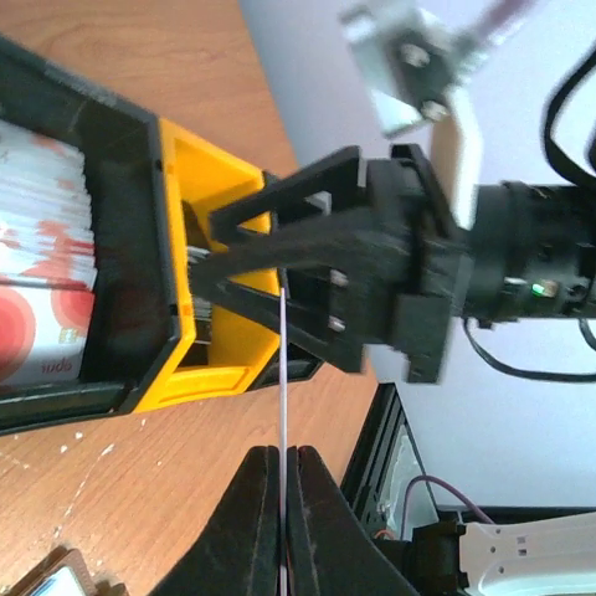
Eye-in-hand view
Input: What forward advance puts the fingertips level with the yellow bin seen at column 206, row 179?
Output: 31.1cm.
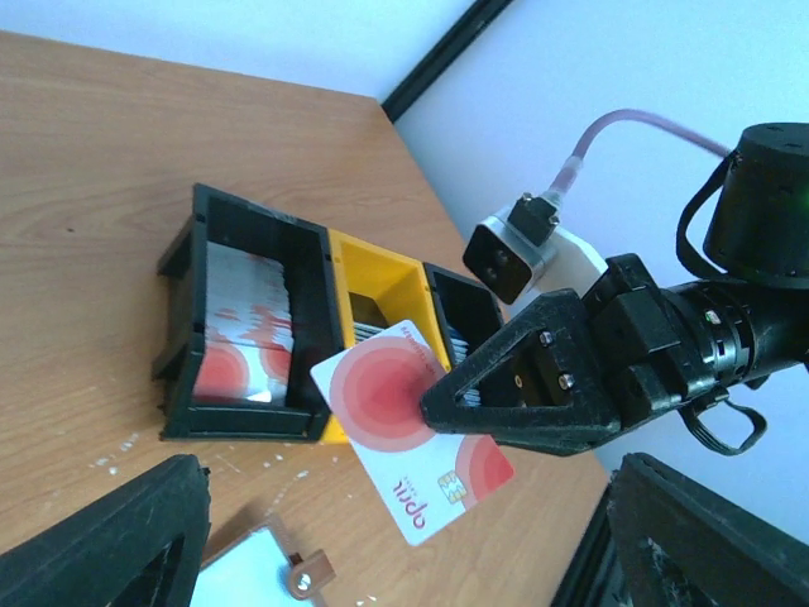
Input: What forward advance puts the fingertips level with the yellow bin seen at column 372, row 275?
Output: 40.3cm.
